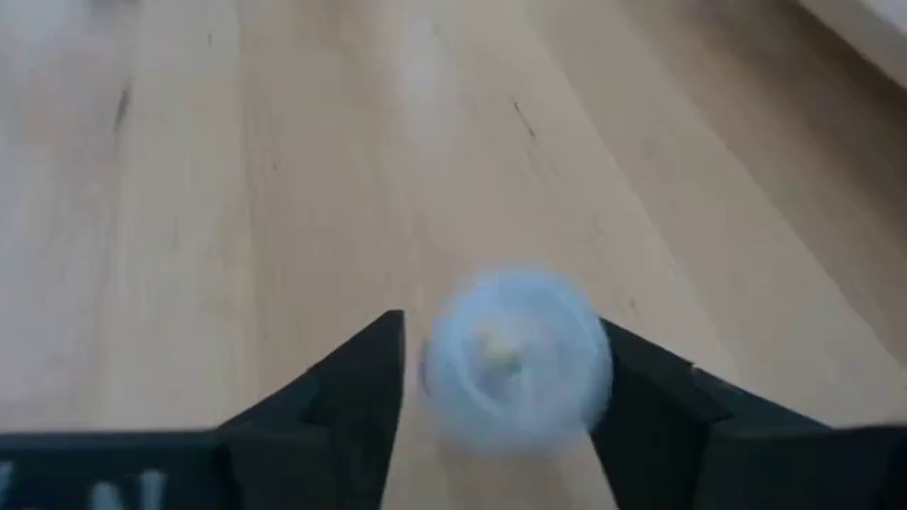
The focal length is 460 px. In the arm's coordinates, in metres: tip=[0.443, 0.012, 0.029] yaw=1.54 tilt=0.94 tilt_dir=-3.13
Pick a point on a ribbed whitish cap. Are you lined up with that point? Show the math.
Ribbed whitish cap: pixel (517, 349)
Where the gripper would land if it went straight down: (492, 327)
Gap right in the image ~ 0.004 m
Gap up in the image ~ -0.012 m
Image right, in the arm's axes = (cos(yaw), sin(yaw)) = (cos(1.54), sin(1.54)) = (0.031, 1.000)
Image up, in the arm's axes = (-sin(yaw), cos(yaw)) = (-1.000, 0.031)
Move = gap right * image right + gap up * image up = 0.004 * (0.031, 1.000) + (-0.012) * (-1.000, 0.031) = (0.012, 0.004) m
Goal = tip + move = (0.443, 0.012) + (0.012, 0.004) = (0.455, 0.016) m
Length of the move = sqrt(0.012**2 + 0.004**2) = 0.013 m
Lined up (within 0.02 m)? 0.013 < 0.02, so yes
